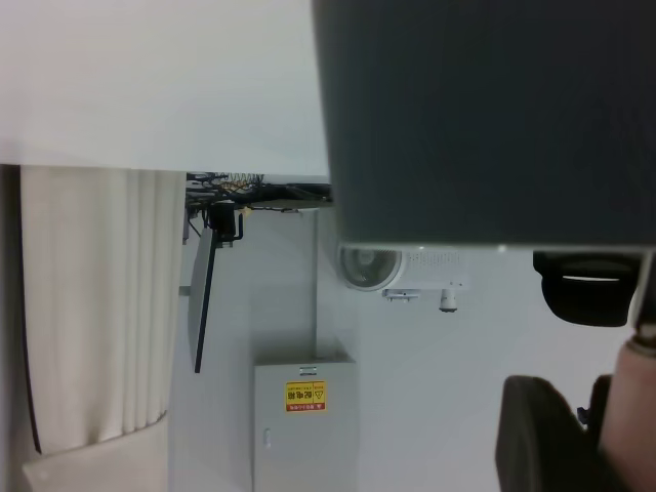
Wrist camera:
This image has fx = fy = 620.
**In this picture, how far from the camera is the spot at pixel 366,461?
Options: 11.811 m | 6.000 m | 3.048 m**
3.048 m

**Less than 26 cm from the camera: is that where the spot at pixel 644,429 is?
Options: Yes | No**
Yes

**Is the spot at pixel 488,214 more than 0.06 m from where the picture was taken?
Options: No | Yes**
Yes

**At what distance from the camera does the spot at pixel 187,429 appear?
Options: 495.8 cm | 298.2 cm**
298.2 cm

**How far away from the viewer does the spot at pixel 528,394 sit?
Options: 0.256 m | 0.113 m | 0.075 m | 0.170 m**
0.113 m

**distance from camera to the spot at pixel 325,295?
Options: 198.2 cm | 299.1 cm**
299.1 cm

